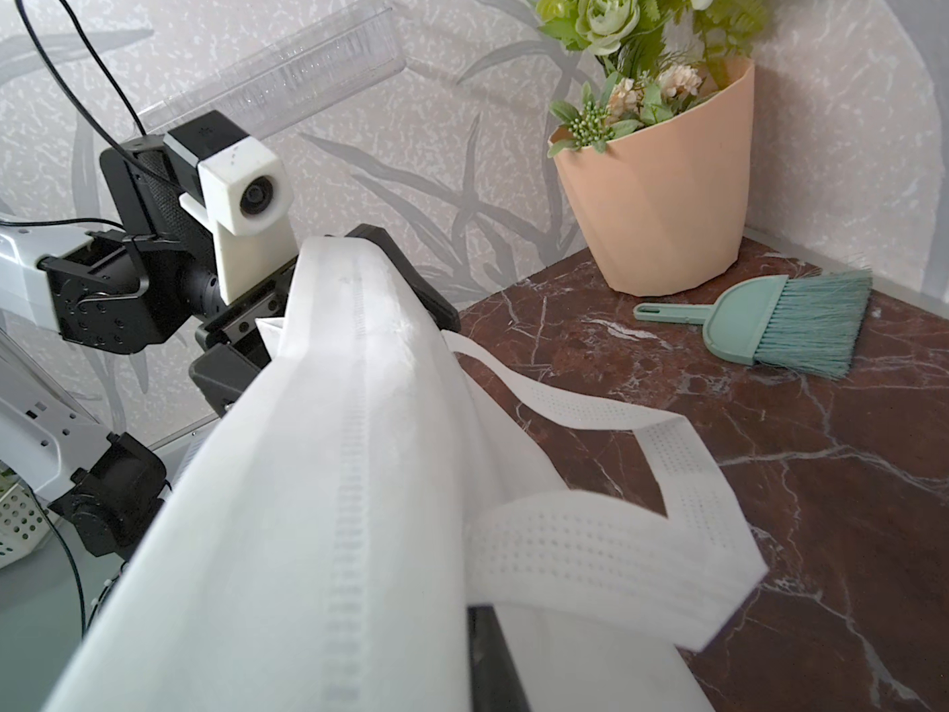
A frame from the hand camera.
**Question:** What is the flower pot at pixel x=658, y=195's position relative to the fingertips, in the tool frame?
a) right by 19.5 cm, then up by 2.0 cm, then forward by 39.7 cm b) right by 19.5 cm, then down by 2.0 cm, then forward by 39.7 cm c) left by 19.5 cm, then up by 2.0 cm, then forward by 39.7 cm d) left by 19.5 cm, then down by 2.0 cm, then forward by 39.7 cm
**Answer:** a

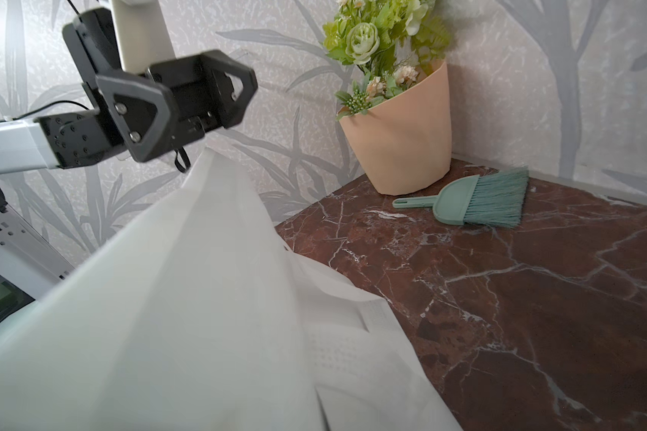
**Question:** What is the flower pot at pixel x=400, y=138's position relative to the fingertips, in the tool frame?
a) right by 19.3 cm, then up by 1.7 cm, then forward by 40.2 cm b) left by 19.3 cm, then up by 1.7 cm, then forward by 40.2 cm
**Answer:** a

